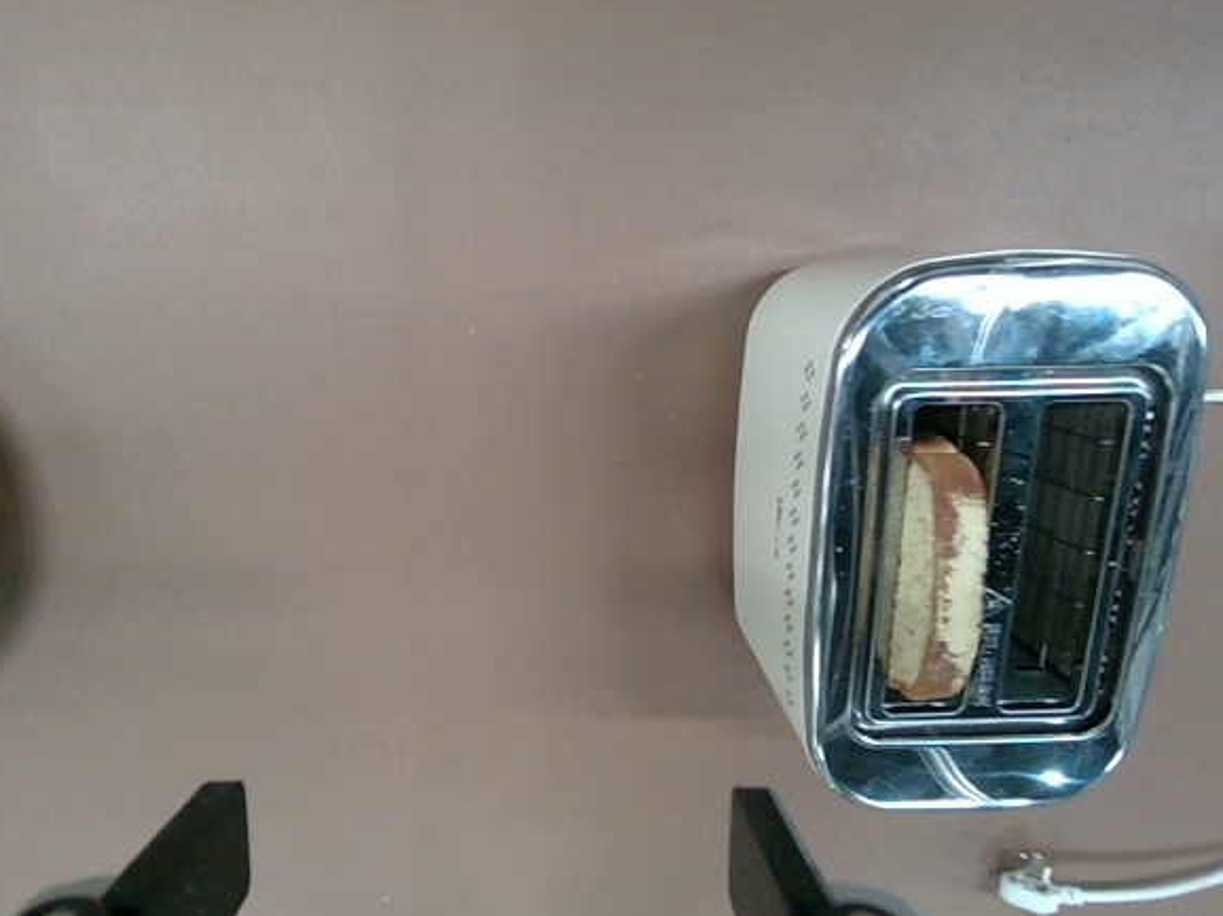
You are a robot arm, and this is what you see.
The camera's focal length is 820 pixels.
Taking x to grow rightward, would the offset dx = x_centre - x_object for the toaster be negative or positive?
[A] negative [B] positive
A
To move the toaster toward the frame edge it is already nearest, should the wrist yaw right or left?
[A] left [B] right
A
